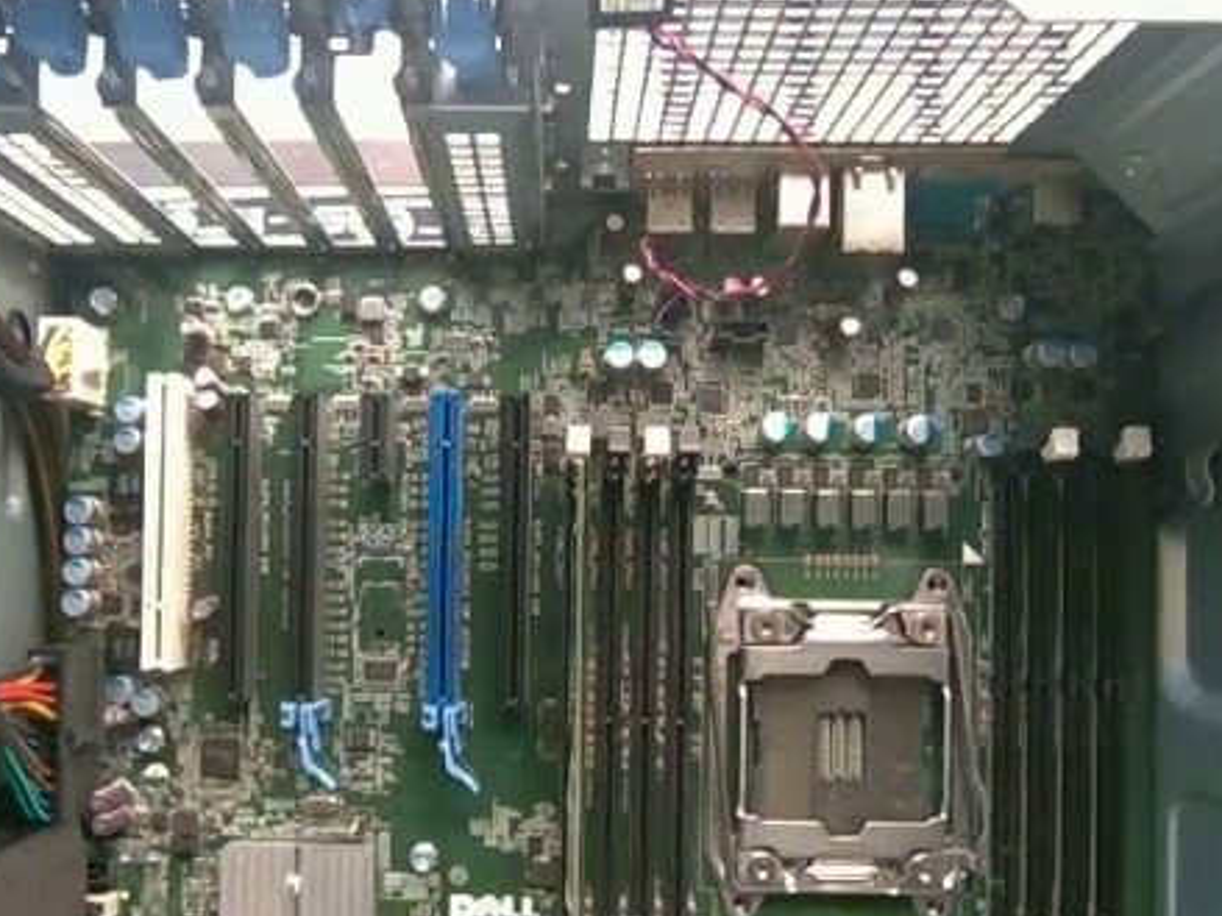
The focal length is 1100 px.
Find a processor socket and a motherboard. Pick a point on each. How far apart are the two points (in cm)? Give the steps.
Processor socket: pixel (836, 794), depth: about 32.1 cm
Motherboard: pixel (558, 594), depth: about 32.8 cm
Offset across the image: about 10.0 cm
Depth offset = 32.8 - 32.1 = 0.7 cm
Straight-line distance = sqrt(offset across the image^2 + depth offset^2) = sqrt(10.0^2 + 0.7^2) = 10.0 cm
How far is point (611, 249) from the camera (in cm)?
33.0
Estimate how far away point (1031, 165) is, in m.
0.302
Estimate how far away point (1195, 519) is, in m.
0.308
